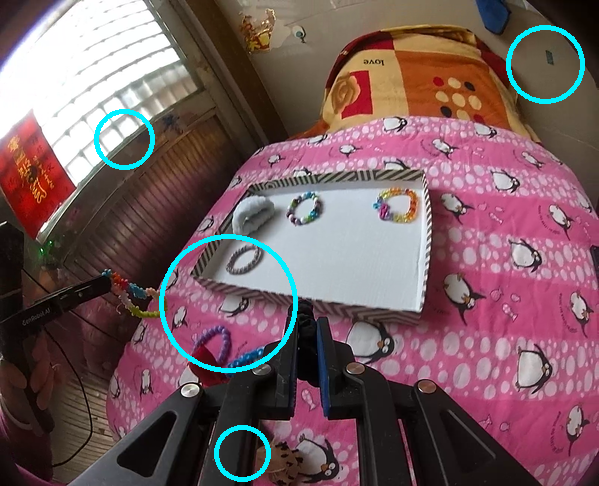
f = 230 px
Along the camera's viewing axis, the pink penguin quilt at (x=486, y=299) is 0.19 metres out.
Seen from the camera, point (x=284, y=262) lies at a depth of 0.32 metres.
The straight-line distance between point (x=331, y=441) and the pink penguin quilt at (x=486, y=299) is 0.21 metres.
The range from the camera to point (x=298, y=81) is 0.61 metres.
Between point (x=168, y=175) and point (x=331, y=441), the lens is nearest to point (x=331, y=441).
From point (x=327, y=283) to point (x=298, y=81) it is 0.74 metres.
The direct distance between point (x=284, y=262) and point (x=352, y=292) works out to 0.11 metres.
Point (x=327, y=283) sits 0.28 metres from the camera.
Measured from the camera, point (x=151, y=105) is 0.41 metres away.
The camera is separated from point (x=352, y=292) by 0.26 metres.
